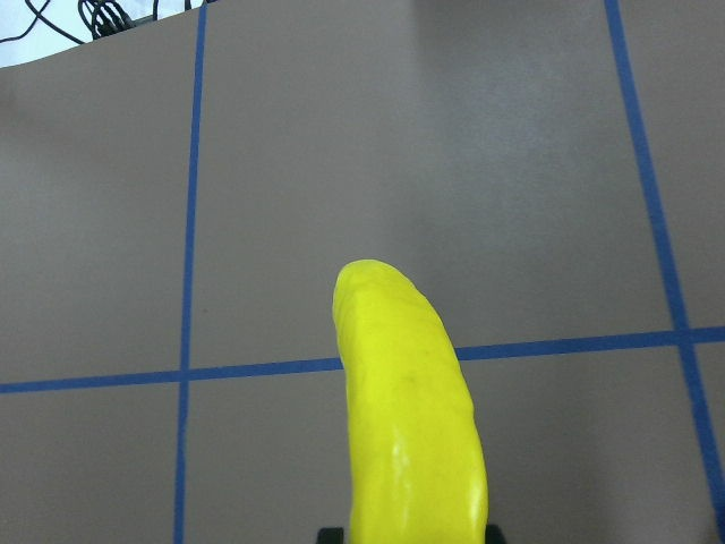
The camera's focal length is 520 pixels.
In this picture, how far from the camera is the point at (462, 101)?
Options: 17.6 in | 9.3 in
17.6 in

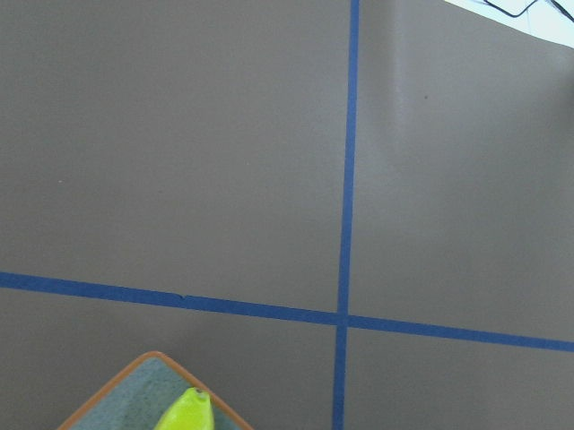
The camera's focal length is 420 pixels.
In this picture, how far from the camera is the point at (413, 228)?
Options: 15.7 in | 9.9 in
15.7 in

